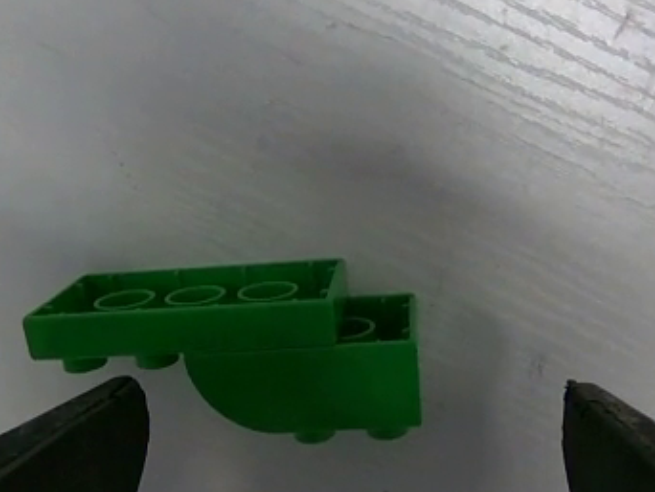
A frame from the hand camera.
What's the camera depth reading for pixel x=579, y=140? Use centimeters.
approximately 17 centimeters
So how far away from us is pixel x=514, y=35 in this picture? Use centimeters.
approximately 16 centimeters
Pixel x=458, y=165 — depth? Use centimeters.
approximately 17 centimeters
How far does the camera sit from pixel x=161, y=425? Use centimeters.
approximately 19 centimeters
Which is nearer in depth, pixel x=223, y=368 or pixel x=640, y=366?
pixel x=223, y=368
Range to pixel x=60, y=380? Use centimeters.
approximately 19 centimeters
